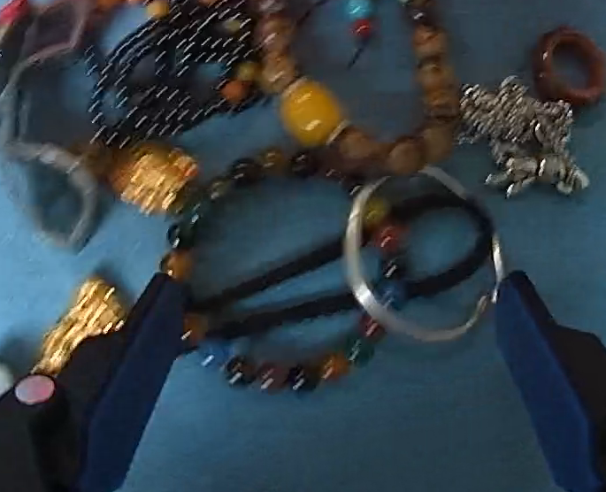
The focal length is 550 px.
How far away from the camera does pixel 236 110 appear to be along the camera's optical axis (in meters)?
0.147

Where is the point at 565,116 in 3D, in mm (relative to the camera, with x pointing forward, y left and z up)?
(158, -85, 40)

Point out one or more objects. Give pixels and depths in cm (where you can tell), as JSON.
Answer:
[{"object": "gold charm", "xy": [82, 320], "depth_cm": 13.0}, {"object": "silver chain", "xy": [525, 134]}, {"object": "silver bangle", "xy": [422, 258]}, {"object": "brown wooden ring", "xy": [573, 66]}]

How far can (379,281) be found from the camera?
142 mm

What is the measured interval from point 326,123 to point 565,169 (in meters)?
0.080

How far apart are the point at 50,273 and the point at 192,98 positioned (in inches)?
2.44

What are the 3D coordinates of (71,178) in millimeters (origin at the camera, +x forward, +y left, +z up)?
(133, 61, 16)

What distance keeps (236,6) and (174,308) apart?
89mm

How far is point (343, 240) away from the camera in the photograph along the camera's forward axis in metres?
0.144

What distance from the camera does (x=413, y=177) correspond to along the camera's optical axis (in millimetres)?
148

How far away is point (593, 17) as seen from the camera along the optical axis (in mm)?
174

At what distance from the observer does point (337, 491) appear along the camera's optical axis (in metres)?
0.139

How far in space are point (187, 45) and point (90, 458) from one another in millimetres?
113

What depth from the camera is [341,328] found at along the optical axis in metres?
0.143

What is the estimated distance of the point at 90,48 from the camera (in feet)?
0.454

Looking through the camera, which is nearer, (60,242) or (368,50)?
(60,242)
